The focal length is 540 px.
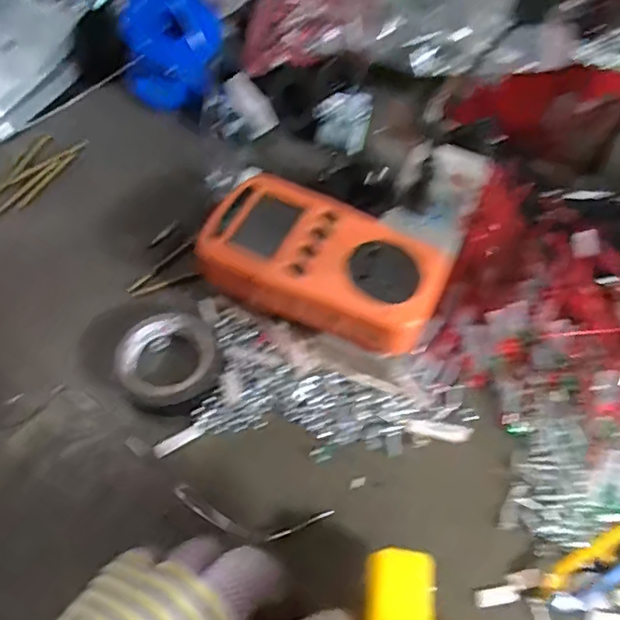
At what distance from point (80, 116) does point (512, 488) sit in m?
0.391

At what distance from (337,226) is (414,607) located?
0.620ft

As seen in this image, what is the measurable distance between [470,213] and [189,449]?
0.773 feet

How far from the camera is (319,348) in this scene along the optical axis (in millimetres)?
316

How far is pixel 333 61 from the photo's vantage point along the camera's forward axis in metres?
0.416

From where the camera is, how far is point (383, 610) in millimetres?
228

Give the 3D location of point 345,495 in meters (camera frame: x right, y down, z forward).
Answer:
(0.019, 0.100, 0.288)

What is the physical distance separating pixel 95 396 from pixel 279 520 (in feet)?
0.412

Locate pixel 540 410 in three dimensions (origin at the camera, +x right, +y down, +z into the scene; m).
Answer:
(0.136, 0.059, 0.317)

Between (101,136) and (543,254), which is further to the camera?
(101,136)

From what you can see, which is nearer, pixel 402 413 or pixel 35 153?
pixel 402 413

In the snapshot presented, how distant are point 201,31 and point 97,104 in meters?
0.097

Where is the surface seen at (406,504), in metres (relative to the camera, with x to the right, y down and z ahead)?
(0.052, 0.105, 0.289)

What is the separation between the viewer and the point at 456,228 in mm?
354

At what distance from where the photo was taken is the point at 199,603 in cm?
20.2

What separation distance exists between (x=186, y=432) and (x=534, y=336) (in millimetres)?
208

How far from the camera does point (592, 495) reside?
29.0 cm

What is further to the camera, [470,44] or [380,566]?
[470,44]

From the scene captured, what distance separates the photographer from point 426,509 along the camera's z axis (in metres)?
0.289

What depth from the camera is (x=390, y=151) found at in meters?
0.438

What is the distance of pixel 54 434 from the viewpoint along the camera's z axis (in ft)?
0.964

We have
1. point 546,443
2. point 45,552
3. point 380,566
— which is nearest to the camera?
point 380,566

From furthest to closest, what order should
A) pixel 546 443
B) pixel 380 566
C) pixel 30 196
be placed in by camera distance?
pixel 30 196 → pixel 546 443 → pixel 380 566
